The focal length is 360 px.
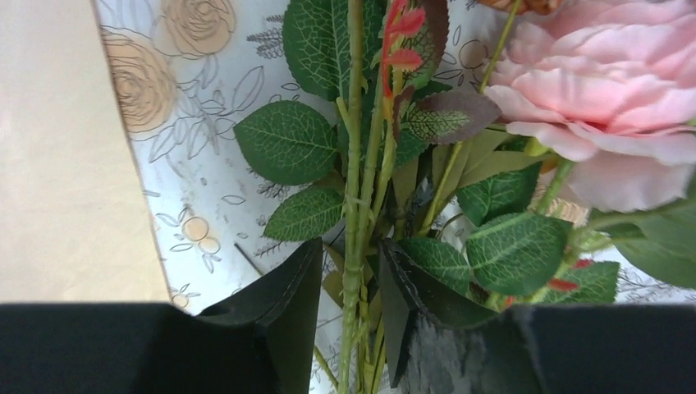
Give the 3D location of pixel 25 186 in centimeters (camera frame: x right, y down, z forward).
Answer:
(-14.4, -0.6, 15.5)

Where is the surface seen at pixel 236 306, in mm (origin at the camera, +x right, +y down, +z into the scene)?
(-25, 23, 76)

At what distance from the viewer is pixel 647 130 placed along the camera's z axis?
0.090m

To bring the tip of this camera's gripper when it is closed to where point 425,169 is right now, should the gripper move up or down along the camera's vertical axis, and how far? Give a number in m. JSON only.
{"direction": "up", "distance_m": 0.031}

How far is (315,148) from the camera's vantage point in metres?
0.135

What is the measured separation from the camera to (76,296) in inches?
6.92

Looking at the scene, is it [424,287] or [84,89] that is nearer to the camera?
[424,287]

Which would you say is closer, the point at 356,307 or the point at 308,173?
the point at 308,173

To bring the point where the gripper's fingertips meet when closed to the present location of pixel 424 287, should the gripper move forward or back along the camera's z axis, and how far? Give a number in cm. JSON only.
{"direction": "back", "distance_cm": 5.9}

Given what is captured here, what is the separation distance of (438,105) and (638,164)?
5.8cm

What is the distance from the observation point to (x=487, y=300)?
14.5 cm

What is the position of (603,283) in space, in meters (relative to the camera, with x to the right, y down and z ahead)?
(0.098, 0.032, 0.136)

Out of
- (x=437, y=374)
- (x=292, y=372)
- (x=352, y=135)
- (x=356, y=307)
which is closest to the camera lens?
(x=437, y=374)

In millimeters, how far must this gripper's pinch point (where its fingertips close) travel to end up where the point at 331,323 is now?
53

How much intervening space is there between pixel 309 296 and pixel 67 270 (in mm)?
142

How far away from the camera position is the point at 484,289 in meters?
0.137

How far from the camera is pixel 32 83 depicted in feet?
0.457

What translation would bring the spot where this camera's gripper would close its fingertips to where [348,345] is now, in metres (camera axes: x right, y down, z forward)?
(-0.001, 0.048, 0.014)

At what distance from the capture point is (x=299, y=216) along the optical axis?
0.468 feet

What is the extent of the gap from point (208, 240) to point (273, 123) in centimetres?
6.8

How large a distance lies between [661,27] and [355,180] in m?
0.094

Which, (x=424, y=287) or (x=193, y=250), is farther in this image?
(x=193, y=250)

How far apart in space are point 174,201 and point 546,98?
0.486 ft

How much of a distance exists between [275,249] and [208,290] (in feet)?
0.137

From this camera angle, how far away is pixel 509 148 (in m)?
0.127

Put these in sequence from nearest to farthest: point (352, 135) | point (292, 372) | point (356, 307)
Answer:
point (292, 372), point (352, 135), point (356, 307)

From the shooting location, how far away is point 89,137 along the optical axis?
147mm
